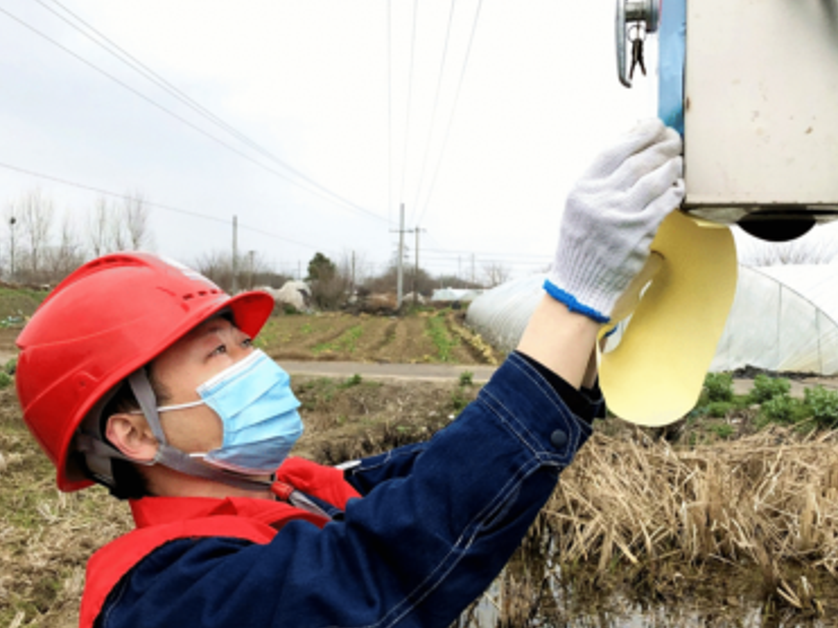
How long does the white work glove measure from end to end in cm? Number only.
Answer: 18.3
Can you estimate how wide the white face mask actually is in cm? Number only.
Answer: 16.6
How much jaw opening does the white work glove require in cm? Number only.
Answer: 8.2
Quick one: depth of the red safety helmet in cm? Number only.
Answer: 113.2
